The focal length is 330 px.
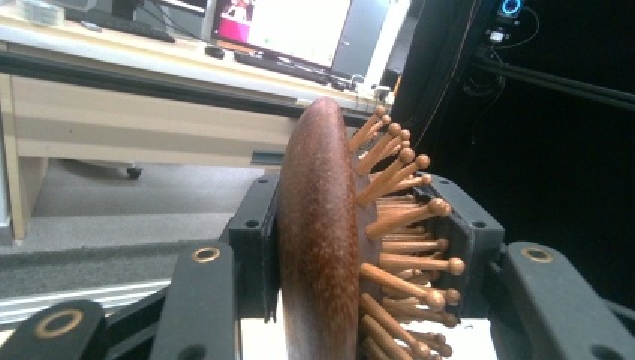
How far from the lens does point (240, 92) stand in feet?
3.924

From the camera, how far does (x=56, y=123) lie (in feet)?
3.429

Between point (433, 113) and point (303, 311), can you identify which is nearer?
point (303, 311)

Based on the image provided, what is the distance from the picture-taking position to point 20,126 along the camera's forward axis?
1.006m

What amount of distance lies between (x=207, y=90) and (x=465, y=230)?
919mm

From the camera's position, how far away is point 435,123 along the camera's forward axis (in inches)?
51.67

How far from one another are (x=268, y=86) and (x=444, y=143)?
0.760m

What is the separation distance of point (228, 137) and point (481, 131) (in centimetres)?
104.4

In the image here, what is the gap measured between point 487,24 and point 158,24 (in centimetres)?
142.1

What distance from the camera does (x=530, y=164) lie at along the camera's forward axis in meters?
1.156

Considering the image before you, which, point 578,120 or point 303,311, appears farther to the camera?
point 578,120

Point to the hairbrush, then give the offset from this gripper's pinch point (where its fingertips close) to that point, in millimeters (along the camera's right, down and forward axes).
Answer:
[318,248], offset (-10, 7, -43)

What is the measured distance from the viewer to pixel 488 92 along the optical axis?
4.154ft

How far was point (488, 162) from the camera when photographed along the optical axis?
130.1 centimetres

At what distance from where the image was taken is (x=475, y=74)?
1273 mm

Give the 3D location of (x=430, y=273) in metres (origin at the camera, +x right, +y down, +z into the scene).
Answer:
(0.032, 0.026, 0.091)

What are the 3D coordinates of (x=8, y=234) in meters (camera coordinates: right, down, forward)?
(-1.055, 0.185, 1.098)

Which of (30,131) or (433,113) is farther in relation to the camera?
(433,113)
